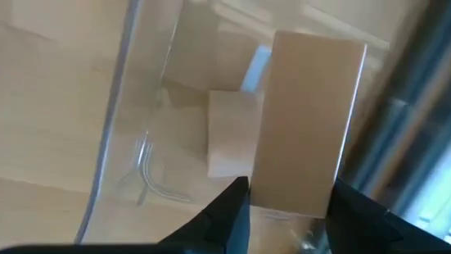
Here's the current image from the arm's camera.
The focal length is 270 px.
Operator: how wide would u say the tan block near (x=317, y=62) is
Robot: 2.8 cm
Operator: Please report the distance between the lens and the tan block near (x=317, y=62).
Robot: Close to 8.2 cm.
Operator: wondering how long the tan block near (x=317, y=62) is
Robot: 5.7 cm or so.
